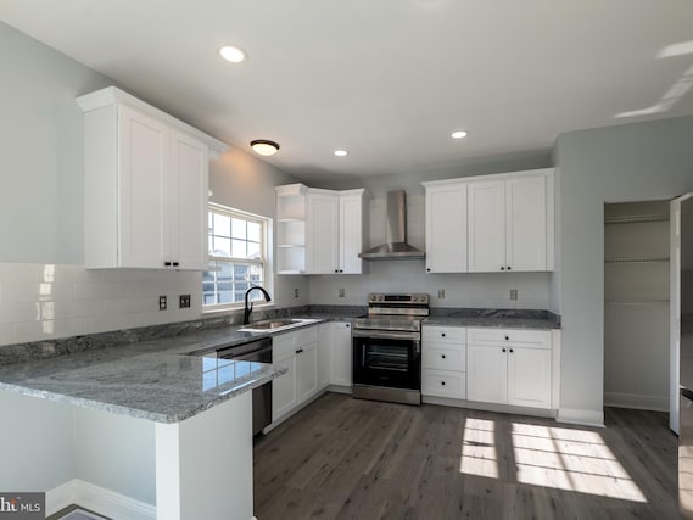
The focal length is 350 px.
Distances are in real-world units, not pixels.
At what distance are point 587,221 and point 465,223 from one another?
111 cm

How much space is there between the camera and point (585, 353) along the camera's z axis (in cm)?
312

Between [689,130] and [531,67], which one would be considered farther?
[689,130]

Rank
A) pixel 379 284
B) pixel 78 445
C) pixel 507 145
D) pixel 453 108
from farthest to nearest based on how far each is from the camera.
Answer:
pixel 379 284 → pixel 507 145 → pixel 453 108 → pixel 78 445

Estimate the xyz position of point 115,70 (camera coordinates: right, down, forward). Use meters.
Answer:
(-1.46, -1.20, 2.20)

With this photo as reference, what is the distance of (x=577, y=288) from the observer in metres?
3.14

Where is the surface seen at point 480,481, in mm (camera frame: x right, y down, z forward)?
(876, 1446, 2262)

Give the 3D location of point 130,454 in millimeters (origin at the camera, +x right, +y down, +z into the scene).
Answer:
(-1107, 1000, 1801)

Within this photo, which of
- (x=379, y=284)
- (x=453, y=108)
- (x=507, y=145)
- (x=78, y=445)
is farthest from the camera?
(x=379, y=284)

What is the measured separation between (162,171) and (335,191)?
7.46 feet

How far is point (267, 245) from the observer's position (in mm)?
4074

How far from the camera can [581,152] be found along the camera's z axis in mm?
3124

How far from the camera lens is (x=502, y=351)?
340 cm

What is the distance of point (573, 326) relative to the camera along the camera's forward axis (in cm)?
315

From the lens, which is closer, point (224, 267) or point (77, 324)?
point (77, 324)

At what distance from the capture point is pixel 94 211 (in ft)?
7.01

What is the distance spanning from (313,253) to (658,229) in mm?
3626

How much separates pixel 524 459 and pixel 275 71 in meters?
3.19

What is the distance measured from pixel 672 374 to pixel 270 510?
3445mm

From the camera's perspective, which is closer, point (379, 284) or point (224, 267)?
point (224, 267)

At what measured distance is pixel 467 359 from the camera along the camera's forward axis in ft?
11.5

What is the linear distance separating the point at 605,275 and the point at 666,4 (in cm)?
270

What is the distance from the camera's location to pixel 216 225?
3.37 metres
